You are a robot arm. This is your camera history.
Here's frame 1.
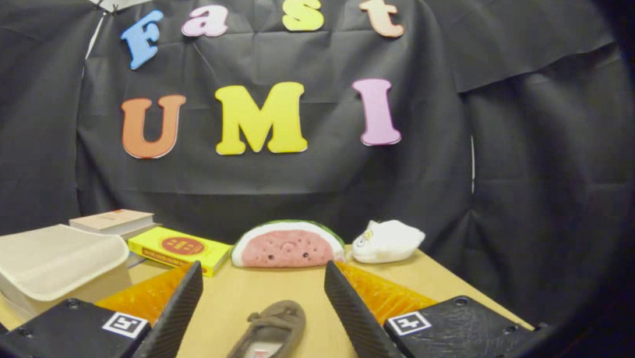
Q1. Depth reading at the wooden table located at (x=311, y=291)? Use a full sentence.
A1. The distance between the lens and the wooden table located at (x=311, y=291) is 524 millimeters.

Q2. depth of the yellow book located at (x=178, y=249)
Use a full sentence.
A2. The estimated depth of the yellow book located at (x=178, y=249) from the camera is 594 millimeters.

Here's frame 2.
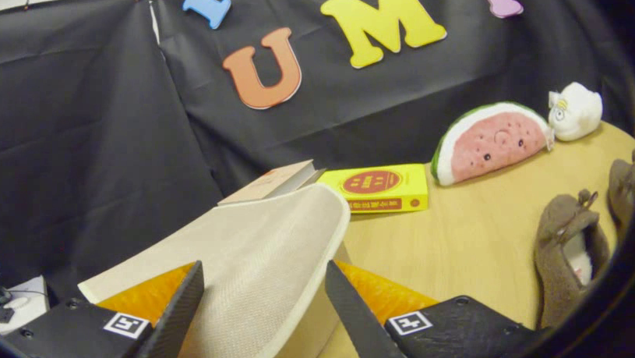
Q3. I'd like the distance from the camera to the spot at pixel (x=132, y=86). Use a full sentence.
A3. The depth at the spot at pixel (x=132, y=86) is 818 millimeters.

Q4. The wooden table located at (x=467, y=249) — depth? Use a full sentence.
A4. The depth of the wooden table located at (x=467, y=249) is 309 millimeters.

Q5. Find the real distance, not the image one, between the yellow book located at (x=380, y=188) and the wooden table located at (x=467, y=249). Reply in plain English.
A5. Straight-line distance, the yellow book located at (x=380, y=188) to the wooden table located at (x=467, y=249): 260 millimeters.

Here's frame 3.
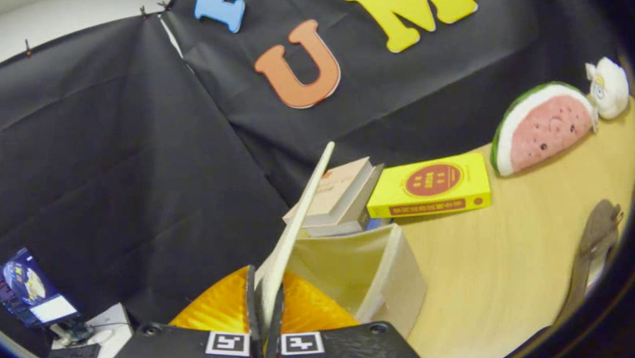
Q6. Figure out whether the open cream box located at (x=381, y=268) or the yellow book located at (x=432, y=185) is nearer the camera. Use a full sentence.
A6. Of the yellow book located at (x=432, y=185) and the open cream box located at (x=381, y=268), nearest the camera position is the open cream box.

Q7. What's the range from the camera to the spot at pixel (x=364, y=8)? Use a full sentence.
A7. Measured from the camera, the spot at pixel (x=364, y=8) is 621 millimeters away.

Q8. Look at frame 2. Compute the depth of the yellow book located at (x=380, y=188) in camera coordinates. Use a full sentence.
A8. The yellow book located at (x=380, y=188) has a depth from the camera of 531 millimeters.

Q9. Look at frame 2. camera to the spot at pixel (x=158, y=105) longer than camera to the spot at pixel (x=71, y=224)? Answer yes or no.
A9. yes

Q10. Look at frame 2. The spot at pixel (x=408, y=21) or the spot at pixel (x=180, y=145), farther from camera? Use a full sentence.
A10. Of the spot at pixel (x=408, y=21) and the spot at pixel (x=180, y=145), the more distant from the viewpoint is the spot at pixel (x=180, y=145).

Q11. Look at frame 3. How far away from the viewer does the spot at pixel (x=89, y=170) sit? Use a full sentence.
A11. The depth at the spot at pixel (x=89, y=170) is 675 millimeters.

